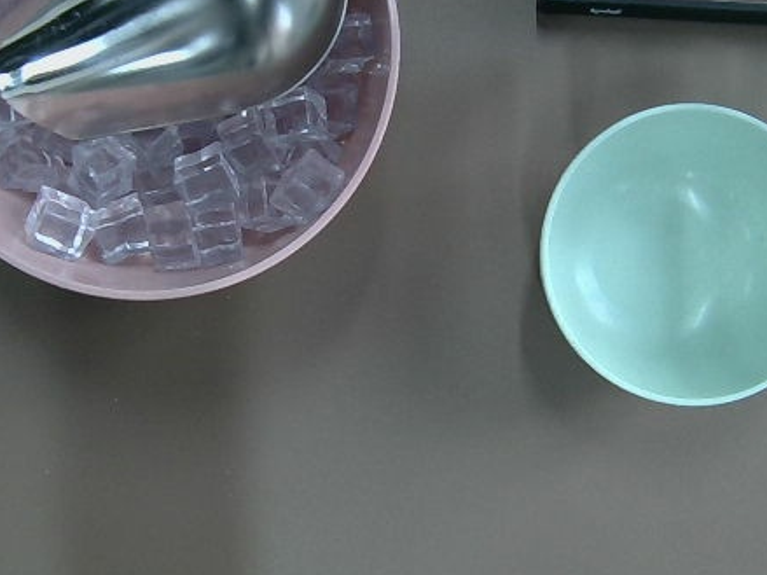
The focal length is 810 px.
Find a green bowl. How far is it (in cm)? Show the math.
Location: (694, 252)
Opposite edges: (690, 103), (690, 404)
Apparent size = 404 - 103 = 301 px
Real size ≈ 13.4 cm
Distance = focal length * real size / apparent size = 810 * 13.4 / 301 = 36.1 cm
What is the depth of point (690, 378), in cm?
37.3
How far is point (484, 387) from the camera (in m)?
0.41
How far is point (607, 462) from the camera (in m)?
0.41
